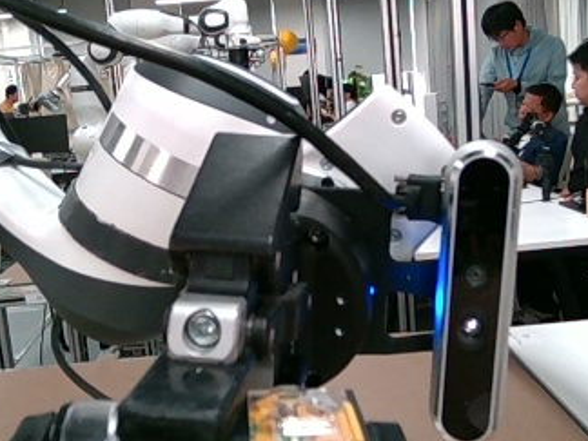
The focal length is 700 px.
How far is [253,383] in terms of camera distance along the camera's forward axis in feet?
0.56

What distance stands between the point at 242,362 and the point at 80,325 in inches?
7.65

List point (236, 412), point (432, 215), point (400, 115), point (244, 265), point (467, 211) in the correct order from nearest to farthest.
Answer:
point (236, 412)
point (244, 265)
point (467, 211)
point (432, 215)
point (400, 115)

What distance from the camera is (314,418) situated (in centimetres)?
15.6

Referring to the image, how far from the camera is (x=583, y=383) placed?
42.38 inches

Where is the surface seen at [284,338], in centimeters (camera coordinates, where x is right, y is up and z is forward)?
(-0.3, -3.3, 20.0)

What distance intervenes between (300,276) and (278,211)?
0.199 feet

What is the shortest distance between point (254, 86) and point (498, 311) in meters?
0.11

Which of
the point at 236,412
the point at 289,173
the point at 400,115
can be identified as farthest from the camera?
the point at 400,115

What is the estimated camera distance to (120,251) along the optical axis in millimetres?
312

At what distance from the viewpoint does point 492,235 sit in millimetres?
237

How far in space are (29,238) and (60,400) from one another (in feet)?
2.95

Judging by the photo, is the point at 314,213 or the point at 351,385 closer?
the point at 314,213

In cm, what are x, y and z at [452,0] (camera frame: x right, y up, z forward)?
(27.2, 37.7, 120.2)

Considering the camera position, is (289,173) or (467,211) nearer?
(289,173)

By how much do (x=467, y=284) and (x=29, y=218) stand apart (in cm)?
21.5

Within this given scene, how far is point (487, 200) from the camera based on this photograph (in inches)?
9.28

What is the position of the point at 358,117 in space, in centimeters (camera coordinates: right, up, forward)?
(2.7, 4.4, 29.8)

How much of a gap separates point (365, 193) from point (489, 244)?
0.04 m

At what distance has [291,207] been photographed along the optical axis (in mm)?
214

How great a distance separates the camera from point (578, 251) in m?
1.99

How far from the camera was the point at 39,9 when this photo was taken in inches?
9.86
